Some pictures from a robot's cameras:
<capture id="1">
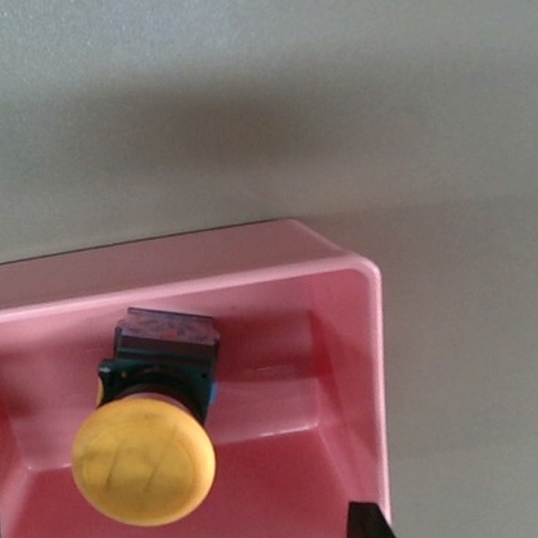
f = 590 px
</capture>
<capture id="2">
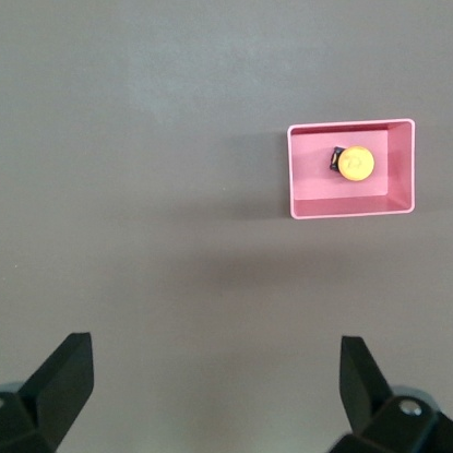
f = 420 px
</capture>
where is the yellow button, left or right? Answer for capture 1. left
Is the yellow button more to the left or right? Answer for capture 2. right
